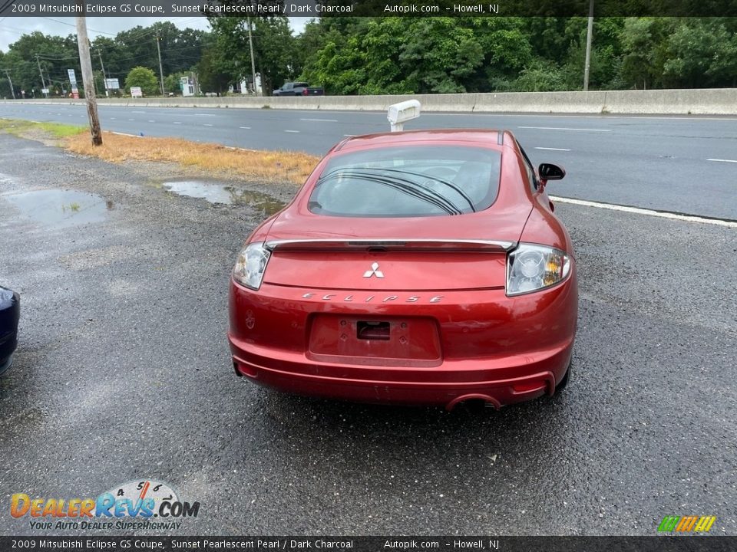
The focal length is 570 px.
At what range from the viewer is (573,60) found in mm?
47844

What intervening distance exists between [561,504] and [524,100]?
85.1ft

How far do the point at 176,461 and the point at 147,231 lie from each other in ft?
17.2

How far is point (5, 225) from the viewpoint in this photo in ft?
26.8

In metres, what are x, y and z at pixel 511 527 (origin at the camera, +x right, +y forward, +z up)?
(0.59, 2.33, -1.03)

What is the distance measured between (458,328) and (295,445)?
108 centimetres

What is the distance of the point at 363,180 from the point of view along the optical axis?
3.47 metres

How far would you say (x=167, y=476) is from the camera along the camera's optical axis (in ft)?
8.88

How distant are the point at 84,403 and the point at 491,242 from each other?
2.53 meters

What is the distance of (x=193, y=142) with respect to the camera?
59.2 feet

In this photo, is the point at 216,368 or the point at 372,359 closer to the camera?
the point at 372,359

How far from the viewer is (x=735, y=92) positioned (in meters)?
19.1

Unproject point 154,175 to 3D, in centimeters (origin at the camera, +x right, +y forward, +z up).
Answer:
(-460, 1224, 216)

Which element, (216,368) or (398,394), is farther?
(216,368)

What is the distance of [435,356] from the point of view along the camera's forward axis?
2531 millimetres

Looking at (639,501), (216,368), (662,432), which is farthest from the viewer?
(216,368)

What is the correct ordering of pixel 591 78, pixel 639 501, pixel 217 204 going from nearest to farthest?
1. pixel 639 501
2. pixel 217 204
3. pixel 591 78

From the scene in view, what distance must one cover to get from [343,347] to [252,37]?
233 feet

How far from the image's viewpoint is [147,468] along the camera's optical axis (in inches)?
109

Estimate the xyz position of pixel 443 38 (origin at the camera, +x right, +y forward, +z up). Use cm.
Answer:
(617, 4691, 1959)

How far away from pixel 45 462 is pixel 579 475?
257cm

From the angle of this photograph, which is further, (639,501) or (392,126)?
(392,126)

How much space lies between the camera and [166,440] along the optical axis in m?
2.98
